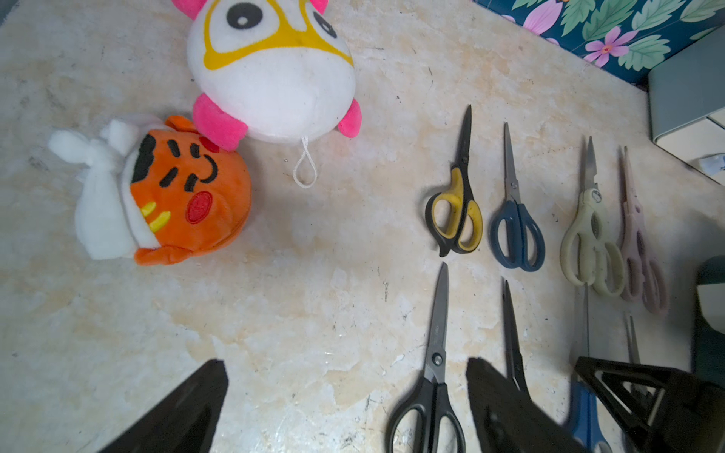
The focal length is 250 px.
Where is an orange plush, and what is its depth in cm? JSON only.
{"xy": [170, 213], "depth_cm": 14.9}
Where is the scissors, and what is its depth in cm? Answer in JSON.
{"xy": [429, 401], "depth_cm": 21.1}
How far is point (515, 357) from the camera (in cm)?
24.1
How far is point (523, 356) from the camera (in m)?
0.251
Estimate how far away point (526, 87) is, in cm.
33.9
